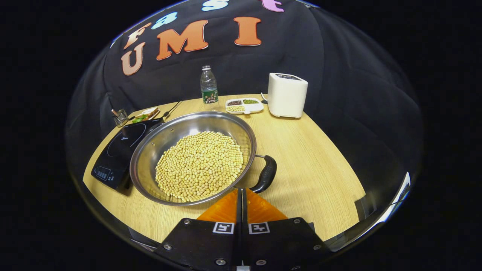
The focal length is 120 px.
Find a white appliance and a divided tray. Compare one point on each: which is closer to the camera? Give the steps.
White appliance: pixel (286, 94), depth ≈ 34.0 cm
Divided tray: pixel (244, 106), depth ≈ 45.7 cm
Comparison: 34.0 < 45.7
Closer: white appliance
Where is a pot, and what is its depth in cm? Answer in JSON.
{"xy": [150, 150], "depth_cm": 23.2}
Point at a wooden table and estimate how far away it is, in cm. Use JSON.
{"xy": [312, 169], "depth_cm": 22.5}
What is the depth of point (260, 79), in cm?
63.1
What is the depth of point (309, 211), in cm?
14.7
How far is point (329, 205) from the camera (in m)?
0.146
